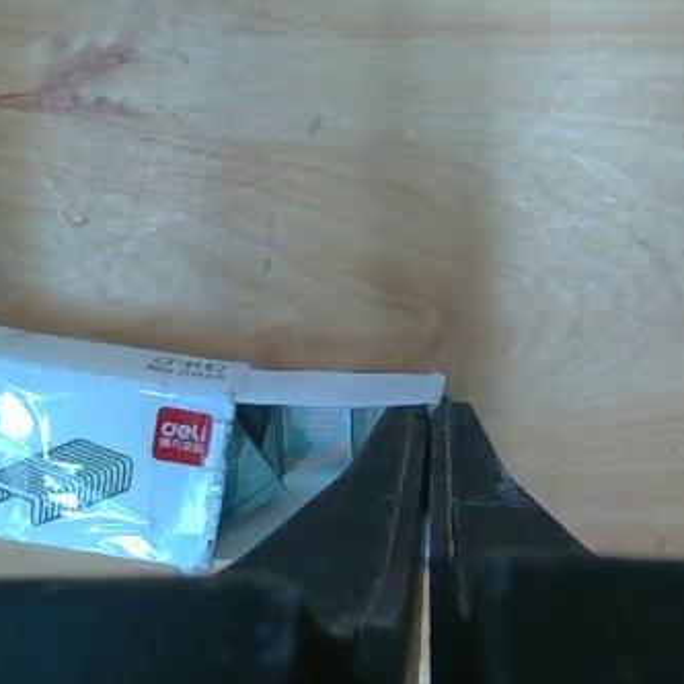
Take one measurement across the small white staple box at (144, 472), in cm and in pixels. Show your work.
True size ≈ 3.3 cm
Edges: (134, 557), (159, 351)
Size in the image = √((159 − 134)² + (557 − 351)²) = 208 px
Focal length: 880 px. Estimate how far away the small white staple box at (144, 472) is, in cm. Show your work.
Distance = focal length × true size / size in the image = 880 × 3.3 / 208 = 14.0 cm
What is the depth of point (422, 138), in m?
0.14
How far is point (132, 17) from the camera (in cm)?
13.4
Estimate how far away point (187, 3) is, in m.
0.13
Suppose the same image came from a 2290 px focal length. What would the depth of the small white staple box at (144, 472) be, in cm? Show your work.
Distance = focal length × true size / size in the image = 2290 × 3.3 / 208 = 36.3 cm
